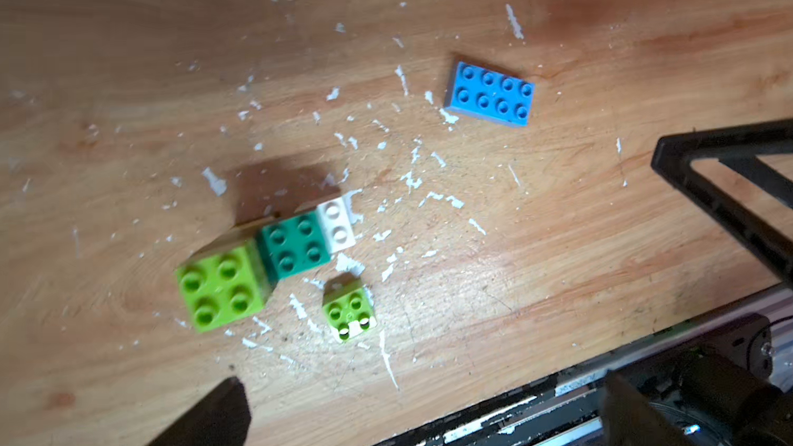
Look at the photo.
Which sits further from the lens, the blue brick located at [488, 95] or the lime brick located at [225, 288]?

the blue brick

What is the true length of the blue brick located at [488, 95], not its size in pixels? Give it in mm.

65 millimetres

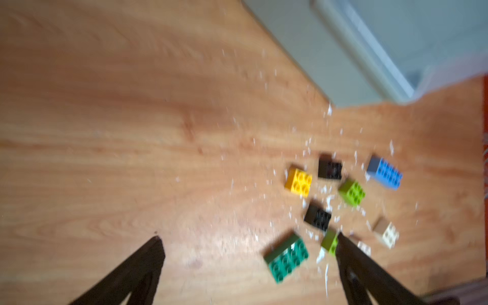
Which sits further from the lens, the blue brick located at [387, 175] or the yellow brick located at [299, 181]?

the blue brick

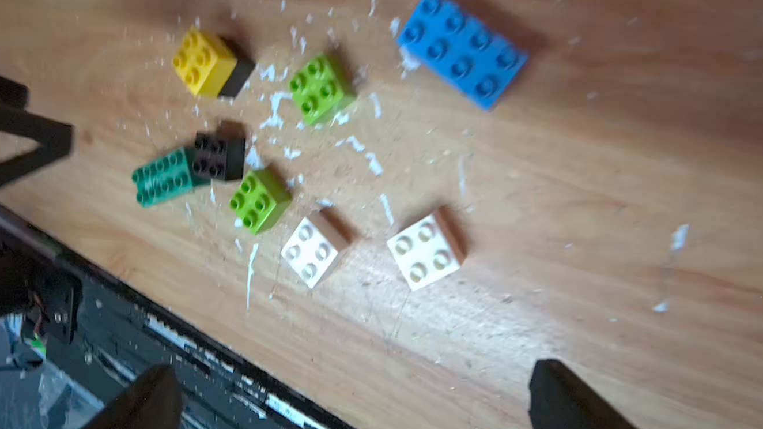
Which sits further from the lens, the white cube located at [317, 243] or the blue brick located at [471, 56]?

the white cube

